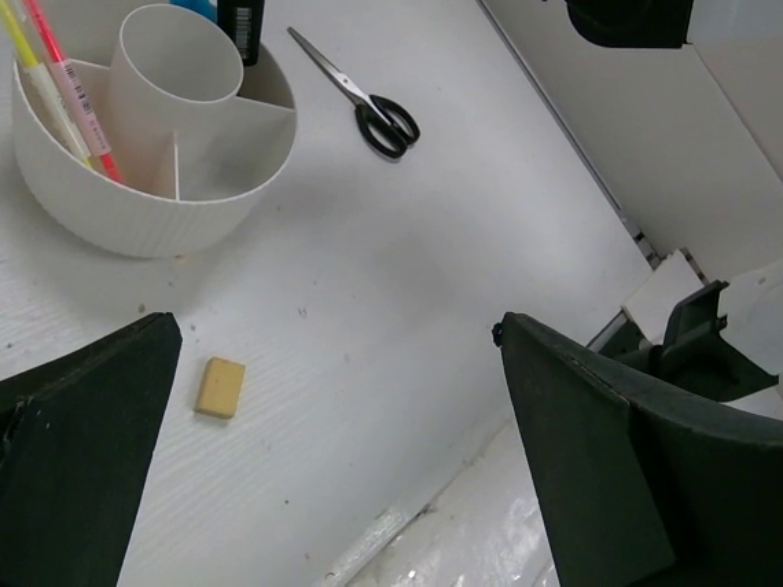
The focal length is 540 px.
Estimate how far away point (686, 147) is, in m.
0.673
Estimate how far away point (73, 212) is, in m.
0.276
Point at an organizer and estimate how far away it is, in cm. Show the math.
Pixel: (198, 125)
Edge pixels: (70, 229), (204, 19)
Apparent size = sqrt((204 - 70)^2 + (229 - 19)^2) = 249 px
Physical size ≈ 13.3 cm
Depth = focal length * physical size / apparent size = 540 * 13.3 / 249 = 28.8 cm
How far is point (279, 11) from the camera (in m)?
0.496
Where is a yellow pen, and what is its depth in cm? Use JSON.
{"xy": [36, 72], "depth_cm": 25.2}
